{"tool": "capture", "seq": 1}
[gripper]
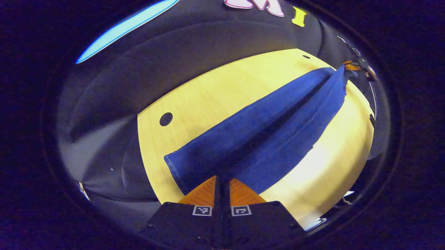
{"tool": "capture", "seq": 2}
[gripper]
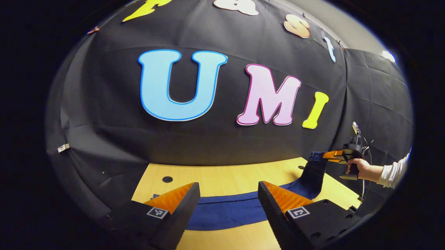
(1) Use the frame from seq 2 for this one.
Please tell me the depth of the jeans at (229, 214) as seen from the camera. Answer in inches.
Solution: 12.3
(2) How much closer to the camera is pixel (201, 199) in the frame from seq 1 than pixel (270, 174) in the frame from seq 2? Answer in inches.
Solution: 19.8
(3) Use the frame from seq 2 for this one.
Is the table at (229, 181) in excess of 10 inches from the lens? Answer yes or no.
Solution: yes
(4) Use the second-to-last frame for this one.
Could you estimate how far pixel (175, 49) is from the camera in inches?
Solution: 8.4
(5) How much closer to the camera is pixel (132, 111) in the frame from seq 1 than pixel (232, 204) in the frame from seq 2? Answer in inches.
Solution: 1.9
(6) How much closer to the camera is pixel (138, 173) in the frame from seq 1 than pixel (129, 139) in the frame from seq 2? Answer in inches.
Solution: 6.3
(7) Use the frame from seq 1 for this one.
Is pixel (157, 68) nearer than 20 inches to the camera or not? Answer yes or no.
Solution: yes
